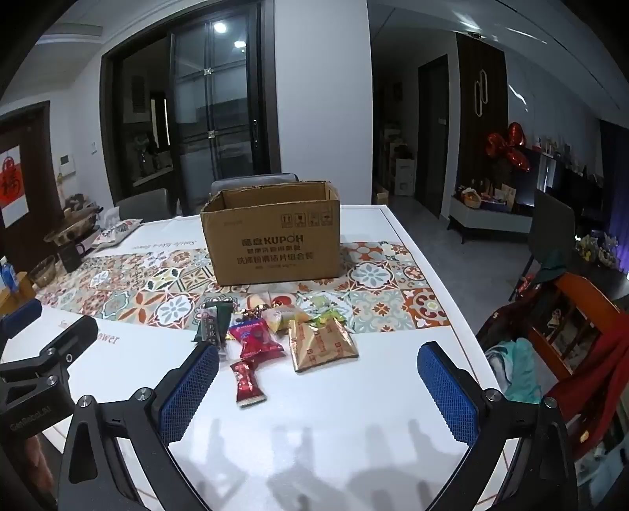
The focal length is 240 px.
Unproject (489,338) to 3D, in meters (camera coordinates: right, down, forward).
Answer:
(0.362, 0.143, 0.407)

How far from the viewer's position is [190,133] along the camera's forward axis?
1368 millimetres

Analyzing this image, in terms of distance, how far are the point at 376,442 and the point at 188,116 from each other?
1964 mm

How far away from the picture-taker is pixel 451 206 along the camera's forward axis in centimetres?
224.8

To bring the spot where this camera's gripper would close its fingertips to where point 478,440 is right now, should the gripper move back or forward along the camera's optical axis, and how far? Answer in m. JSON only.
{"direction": "back", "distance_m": 0.084}

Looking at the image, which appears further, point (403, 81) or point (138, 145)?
point (403, 81)

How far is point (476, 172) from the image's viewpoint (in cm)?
203.2

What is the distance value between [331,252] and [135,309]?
40.2cm

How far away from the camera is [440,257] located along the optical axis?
1879 mm

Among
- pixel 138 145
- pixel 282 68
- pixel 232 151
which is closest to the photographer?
pixel 282 68

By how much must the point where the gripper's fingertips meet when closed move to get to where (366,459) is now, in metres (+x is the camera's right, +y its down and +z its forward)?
(0.047, 0.153, 0.056)

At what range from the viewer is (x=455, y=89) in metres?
1.665

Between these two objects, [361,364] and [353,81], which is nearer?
[361,364]

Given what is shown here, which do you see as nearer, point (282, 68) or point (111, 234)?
point (111, 234)

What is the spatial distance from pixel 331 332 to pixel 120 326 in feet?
1.288

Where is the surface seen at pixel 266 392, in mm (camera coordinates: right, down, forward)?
(-61, 143, 257)

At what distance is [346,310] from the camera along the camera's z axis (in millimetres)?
375

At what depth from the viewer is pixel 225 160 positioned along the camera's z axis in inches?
59.24

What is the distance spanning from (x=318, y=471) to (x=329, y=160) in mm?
1535

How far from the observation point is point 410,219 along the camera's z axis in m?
2.642

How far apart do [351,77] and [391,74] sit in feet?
10.050

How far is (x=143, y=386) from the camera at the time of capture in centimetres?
24.4

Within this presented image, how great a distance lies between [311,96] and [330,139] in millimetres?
309

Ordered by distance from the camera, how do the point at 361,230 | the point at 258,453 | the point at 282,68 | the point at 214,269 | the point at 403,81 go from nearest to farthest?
1. the point at 258,453
2. the point at 214,269
3. the point at 361,230
4. the point at 282,68
5. the point at 403,81

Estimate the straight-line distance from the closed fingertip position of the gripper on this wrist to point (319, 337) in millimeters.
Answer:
160

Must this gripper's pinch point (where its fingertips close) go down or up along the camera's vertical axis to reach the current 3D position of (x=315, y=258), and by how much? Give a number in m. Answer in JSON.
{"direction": "up", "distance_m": 0.058}

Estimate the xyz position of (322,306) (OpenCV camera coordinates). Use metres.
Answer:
(0.007, 0.056, 0.383)
